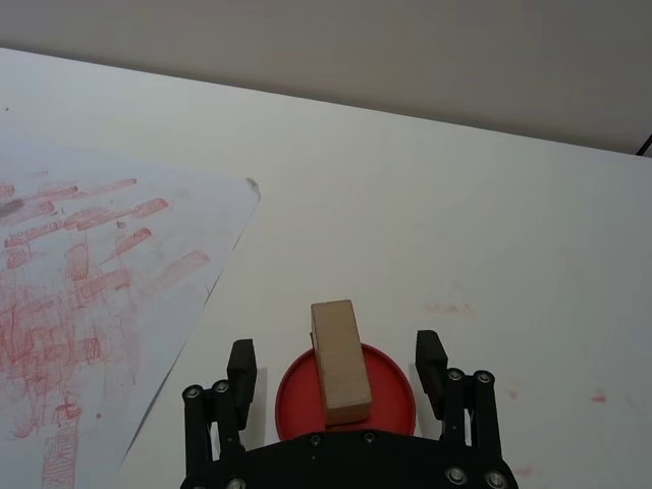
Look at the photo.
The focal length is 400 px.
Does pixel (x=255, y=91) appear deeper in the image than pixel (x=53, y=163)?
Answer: yep
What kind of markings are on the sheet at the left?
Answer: It has reddish smudges and sketchy rubbed strokes.
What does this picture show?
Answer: A black gripper is positioned around a wooden block on a round red dish, on a white table with a marked sheet of paper to the left.
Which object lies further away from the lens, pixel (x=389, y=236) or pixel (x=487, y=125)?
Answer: pixel (x=487, y=125)
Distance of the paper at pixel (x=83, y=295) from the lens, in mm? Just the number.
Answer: 218
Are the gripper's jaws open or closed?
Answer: The jaws are open.
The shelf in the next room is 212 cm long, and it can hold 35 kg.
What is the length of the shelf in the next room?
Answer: 212 cm
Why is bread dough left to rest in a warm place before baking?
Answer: The warmth helps the yeast make gas so that the dough rises.
